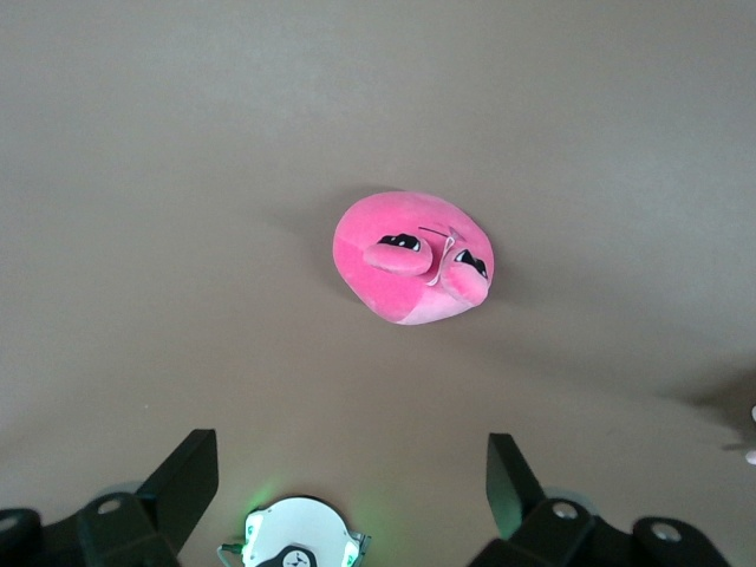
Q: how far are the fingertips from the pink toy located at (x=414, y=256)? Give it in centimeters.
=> My estimate: 26.7 centimeters.
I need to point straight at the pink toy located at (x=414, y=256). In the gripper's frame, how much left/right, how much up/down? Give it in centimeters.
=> You'd move 3.9 centimeters to the right and 6.9 centimeters up.
